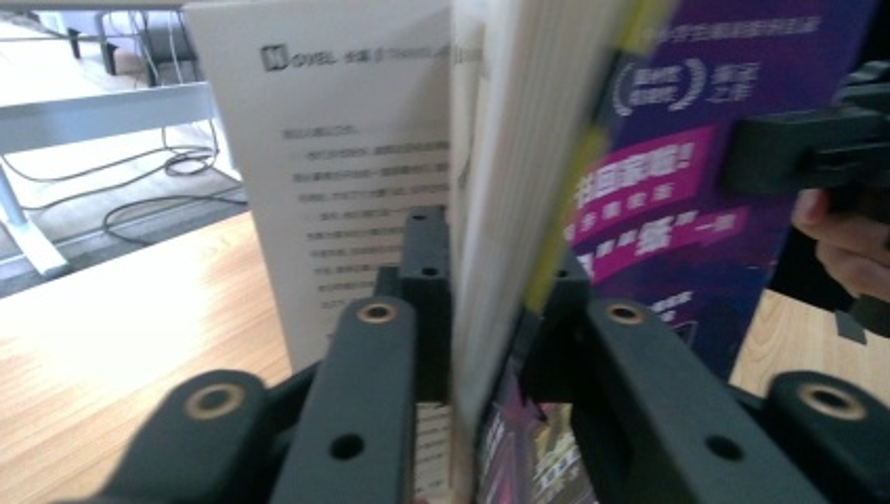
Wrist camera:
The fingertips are 20 centimetres off the tabletop.
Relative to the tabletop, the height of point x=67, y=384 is 0 centimetres.
